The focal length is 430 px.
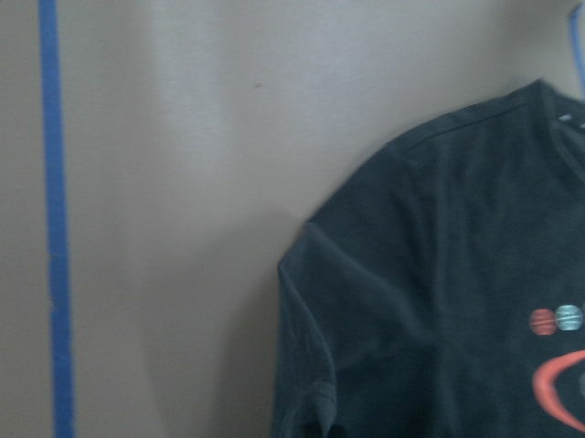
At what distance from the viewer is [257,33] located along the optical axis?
0.923ft

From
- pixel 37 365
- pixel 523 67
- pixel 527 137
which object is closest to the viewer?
pixel 37 365

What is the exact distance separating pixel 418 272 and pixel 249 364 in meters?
0.118

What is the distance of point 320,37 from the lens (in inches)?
11.56

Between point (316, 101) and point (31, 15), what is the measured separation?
0.581 feet

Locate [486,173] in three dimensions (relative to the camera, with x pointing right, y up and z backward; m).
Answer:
(0.139, 0.034, -0.305)

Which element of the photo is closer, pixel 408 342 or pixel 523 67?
pixel 408 342

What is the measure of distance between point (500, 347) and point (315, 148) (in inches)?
7.00

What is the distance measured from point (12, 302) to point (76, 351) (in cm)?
4.1

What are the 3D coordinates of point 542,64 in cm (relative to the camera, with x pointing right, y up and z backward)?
(20.3, 12.8, -34.4)

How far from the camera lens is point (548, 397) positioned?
0.938 ft

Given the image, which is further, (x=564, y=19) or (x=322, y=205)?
(x=564, y=19)

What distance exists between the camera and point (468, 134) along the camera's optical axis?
30.6 cm

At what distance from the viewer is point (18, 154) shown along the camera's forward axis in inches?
9.07

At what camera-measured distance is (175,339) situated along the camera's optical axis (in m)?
0.233

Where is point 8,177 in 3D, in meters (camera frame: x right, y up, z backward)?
(-0.152, 0.024, -0.227)

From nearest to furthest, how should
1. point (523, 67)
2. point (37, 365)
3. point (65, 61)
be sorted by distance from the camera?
point (37, 365), point (65, 61), point (523, 67)

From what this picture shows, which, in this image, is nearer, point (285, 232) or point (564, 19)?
point (285, 232)

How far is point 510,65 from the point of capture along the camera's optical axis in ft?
1.099

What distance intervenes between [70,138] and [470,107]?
0.268 metres

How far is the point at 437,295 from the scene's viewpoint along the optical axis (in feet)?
0.882

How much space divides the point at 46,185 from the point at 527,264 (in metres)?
0.312

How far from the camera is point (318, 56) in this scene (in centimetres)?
29.1
